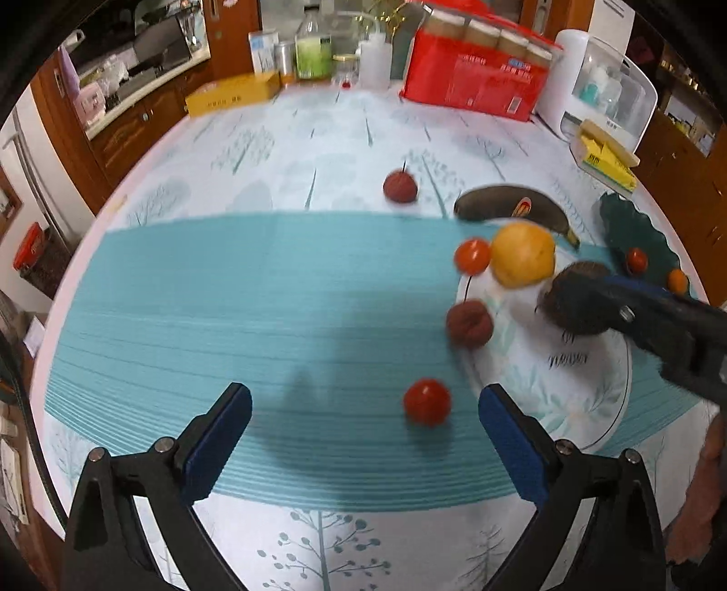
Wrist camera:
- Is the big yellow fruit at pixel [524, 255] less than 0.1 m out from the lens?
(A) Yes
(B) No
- B
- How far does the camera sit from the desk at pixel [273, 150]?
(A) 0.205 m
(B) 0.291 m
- B
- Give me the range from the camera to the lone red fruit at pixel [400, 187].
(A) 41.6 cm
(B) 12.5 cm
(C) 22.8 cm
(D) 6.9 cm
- C
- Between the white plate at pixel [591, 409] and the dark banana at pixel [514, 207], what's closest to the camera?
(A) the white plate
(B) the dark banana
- A
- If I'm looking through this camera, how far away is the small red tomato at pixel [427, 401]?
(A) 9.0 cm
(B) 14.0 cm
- B
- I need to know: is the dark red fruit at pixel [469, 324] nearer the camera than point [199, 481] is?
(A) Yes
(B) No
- B
